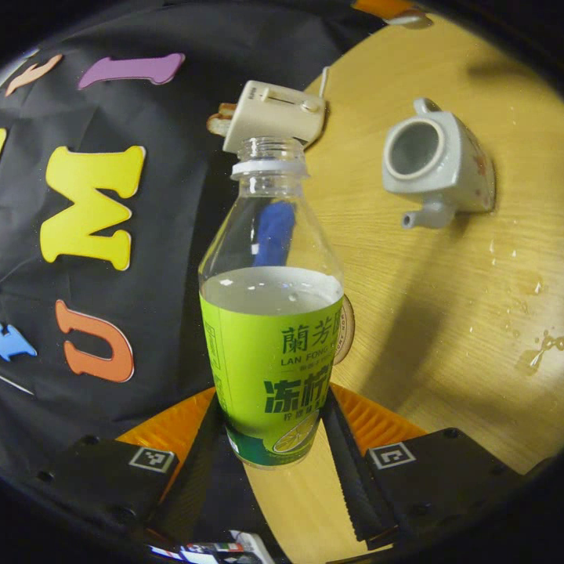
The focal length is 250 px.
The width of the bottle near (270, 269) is 2.0 inches.
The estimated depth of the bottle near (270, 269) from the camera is 3.3 inches.
